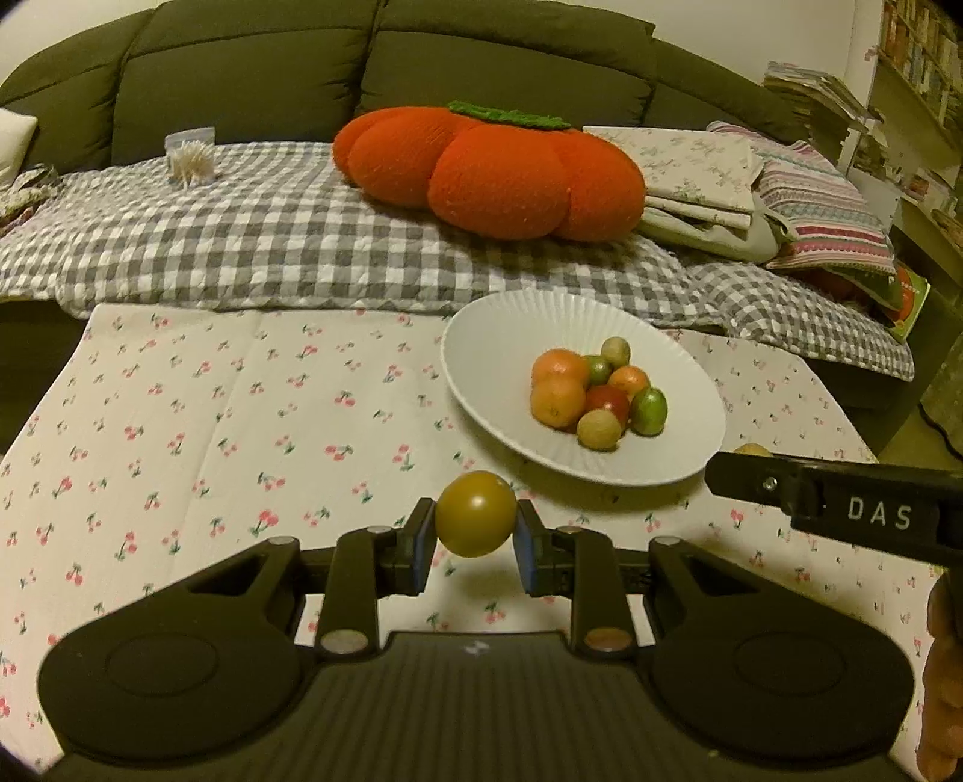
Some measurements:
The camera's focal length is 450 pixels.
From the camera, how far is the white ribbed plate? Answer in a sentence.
The depth at the white ribbed plate is 35.2 centimetres.
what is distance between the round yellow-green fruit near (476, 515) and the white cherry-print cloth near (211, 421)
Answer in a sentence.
Going straight from the round yellow-green fruit to the white cherry-print cloth covers 21.8 centimetres.
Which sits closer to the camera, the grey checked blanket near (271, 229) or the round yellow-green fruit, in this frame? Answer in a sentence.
Between the grey checked blanket and the round yellow-green fruit, the one more in the foreground is the round yellow-green fruit.
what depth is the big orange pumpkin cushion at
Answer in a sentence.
Judging by eye, the big orange pumpkin cushion is 35.4 centimetres from the camera.
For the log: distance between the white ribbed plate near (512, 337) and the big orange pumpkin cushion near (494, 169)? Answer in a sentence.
Measured point to point, the white ribbed plate and the big orange pumpkin cushion are 15.3 centimetres apart.
